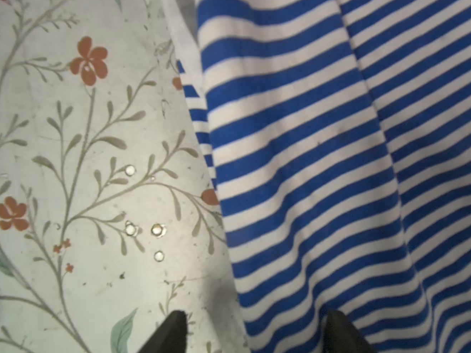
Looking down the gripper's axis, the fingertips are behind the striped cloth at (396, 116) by 47 millimeters.
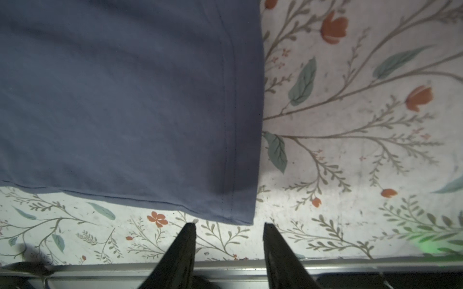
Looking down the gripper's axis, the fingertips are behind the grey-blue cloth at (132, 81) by 37 millimeters.
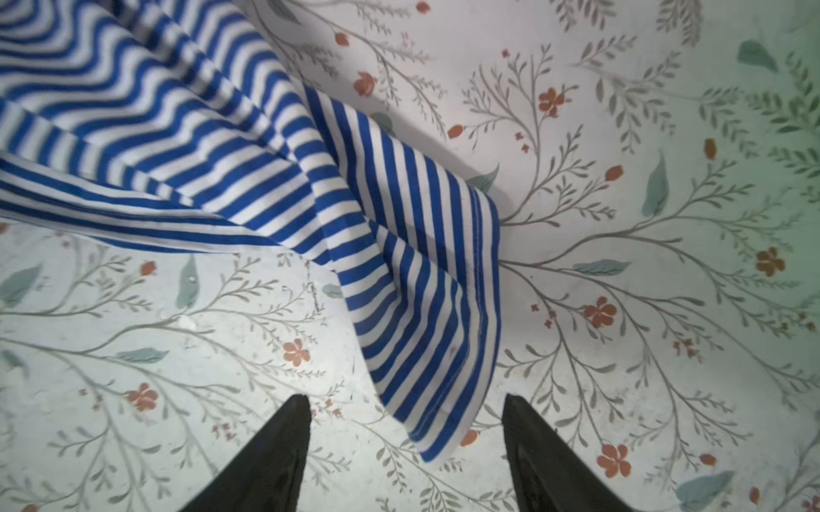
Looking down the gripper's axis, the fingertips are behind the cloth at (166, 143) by 59 millimeters.
